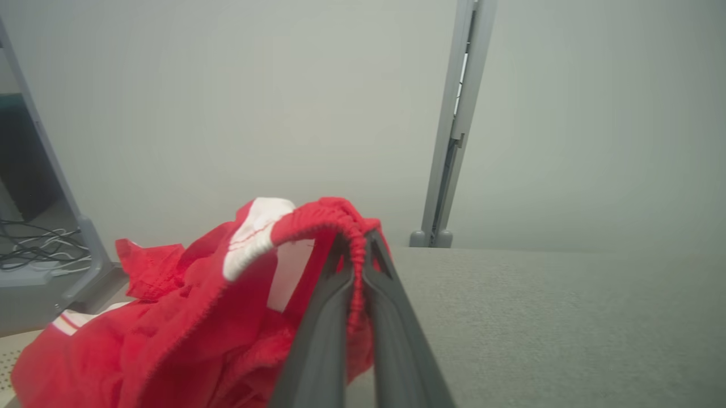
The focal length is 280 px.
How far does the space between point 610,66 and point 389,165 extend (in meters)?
0.508

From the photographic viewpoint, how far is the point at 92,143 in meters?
0.635

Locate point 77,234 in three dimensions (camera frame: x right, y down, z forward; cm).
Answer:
(-111.6, 7.0, 101.9)

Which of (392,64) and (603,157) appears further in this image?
(603,157)

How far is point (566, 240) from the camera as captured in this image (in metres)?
0.761

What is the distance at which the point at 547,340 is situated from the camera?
0.979 feet

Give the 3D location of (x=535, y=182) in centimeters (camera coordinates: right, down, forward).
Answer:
(42.8, -8.7, 68.4)

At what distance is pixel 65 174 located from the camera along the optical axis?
2.207 feet

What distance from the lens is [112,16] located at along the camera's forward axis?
1.683 ft

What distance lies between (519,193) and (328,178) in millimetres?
485

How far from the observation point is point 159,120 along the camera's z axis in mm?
612

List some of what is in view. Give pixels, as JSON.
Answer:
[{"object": "garment", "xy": [186, 317]}]

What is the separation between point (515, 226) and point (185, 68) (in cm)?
87.5

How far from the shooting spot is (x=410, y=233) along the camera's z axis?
75.6 centimetres

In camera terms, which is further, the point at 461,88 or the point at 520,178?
the point at 520,178

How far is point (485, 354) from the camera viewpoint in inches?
11.06

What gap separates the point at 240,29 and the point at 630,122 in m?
0.871

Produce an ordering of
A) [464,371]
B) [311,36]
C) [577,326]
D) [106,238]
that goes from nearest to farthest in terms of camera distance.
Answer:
1. [464,371]
2. [577,326]
3. [311,36]
4. [106,238]
